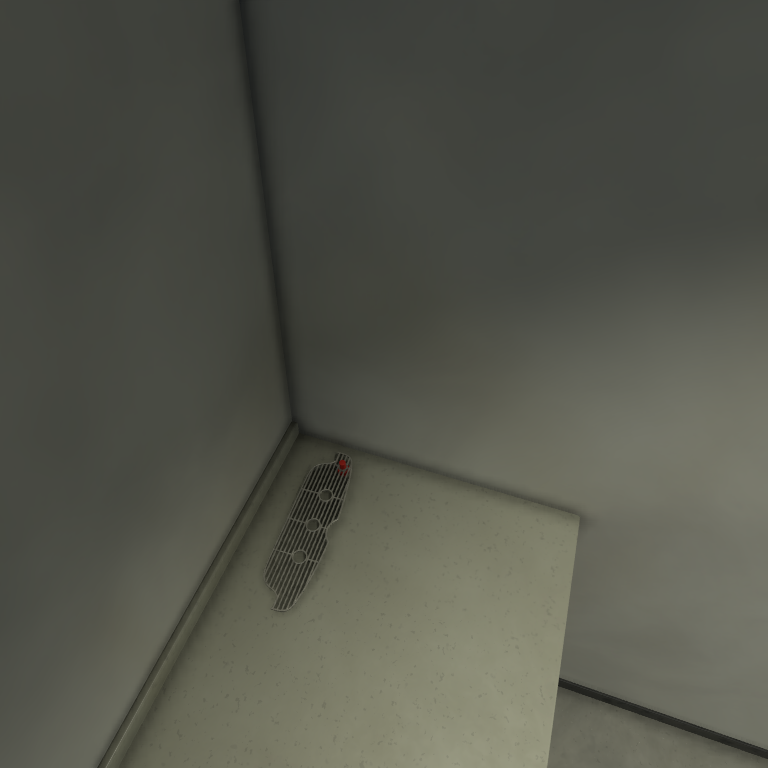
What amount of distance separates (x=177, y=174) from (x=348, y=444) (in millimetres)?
728

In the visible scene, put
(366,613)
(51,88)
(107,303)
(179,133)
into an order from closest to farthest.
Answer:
(51,88) → (107,303) → (179,133) → (366,613)

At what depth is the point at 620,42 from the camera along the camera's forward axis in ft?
2.04

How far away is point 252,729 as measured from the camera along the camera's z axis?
37.06 inches

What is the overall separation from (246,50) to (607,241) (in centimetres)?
51.1

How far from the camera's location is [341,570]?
111.8cm

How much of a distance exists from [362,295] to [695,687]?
1385mm

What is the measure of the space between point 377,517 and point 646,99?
0.84 metres

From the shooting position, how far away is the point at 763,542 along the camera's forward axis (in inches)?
43.10

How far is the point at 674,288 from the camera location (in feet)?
2.62

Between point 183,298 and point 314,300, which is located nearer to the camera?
point 183,298

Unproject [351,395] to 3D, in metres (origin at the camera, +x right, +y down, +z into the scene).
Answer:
(-0.063, 0.022, 1.176)

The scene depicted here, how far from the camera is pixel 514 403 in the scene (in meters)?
1.05

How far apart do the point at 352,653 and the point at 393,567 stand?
0.17m

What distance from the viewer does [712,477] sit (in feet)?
3.35

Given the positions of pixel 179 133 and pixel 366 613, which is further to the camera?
pixel 366 613

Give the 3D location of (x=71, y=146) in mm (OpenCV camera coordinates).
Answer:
(-272, -207, 531)

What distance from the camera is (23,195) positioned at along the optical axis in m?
0.50

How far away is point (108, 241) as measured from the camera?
0.61 m

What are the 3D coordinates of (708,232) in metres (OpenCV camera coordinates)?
(0.389, -0.181, 0.731)

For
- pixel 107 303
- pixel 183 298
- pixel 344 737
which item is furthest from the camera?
pixel 344 737

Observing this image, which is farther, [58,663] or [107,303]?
[58,663]

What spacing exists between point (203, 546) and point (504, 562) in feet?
1.78
